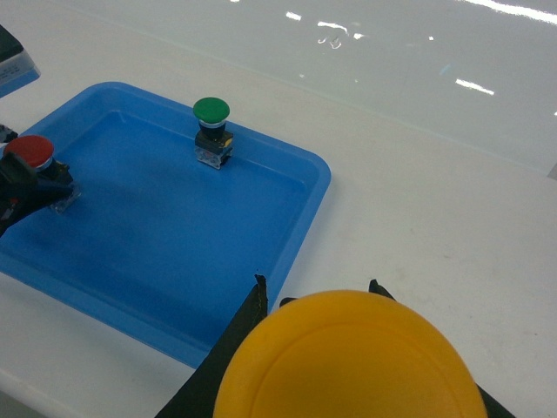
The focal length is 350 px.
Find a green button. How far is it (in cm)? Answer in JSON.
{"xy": [210, 109], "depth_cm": 36.3}
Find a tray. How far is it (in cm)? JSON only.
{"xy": [161, 246], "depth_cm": 34.5}
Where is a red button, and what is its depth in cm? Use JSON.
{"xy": [33, 148], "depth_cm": 30.7}
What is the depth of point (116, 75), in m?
0.512
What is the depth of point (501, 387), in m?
0.307
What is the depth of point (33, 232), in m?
0.336
